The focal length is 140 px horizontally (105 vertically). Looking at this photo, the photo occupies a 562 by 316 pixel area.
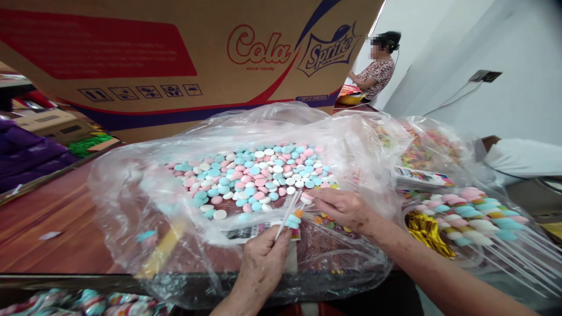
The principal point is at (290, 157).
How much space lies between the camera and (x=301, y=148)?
1.201 feet

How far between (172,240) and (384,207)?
15.15 inches

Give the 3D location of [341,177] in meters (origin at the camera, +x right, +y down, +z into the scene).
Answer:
(0.118, 0.060, 0.317)

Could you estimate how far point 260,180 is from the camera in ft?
1.12

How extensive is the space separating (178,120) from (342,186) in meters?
0.50

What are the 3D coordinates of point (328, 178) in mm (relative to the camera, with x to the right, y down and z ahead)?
(102, 74, 361)

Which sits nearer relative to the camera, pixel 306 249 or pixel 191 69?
pixel 306 249

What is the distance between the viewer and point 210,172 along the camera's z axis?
338 millimetres

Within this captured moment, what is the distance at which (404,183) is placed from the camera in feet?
1.11

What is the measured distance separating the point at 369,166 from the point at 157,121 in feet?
1.79

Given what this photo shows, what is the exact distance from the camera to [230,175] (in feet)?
1.11

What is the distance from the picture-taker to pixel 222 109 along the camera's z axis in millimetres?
390

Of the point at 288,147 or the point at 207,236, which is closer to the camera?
the point at 207,236

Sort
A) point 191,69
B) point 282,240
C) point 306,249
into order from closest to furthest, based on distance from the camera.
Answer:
point 282,240 < point 306,249 < point 191,69

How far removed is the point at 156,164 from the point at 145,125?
6.18 inches

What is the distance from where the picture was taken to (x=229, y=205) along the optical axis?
319 mm

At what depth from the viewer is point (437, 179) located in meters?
0.34

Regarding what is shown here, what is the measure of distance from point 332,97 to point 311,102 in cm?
8.6

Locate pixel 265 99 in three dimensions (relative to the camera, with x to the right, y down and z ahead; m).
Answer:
(-0.072, -0.230, 0.412)

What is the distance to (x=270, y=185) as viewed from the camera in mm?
342

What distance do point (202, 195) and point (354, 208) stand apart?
12.12 inches

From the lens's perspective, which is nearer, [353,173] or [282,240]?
[282,240]

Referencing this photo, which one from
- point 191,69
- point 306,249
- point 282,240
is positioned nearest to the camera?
point 282,240
